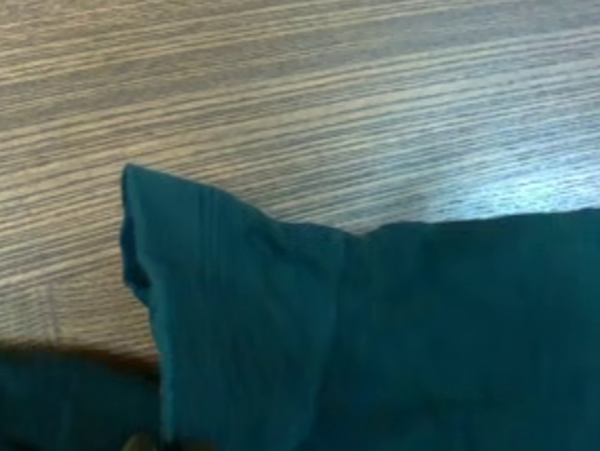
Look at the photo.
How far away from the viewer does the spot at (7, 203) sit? 19.7 cm.
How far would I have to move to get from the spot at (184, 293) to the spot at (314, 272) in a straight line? 4.6 cm.
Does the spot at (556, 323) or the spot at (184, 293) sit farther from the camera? The spot at (556, 323).
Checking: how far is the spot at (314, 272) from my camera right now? 23.1 cm.
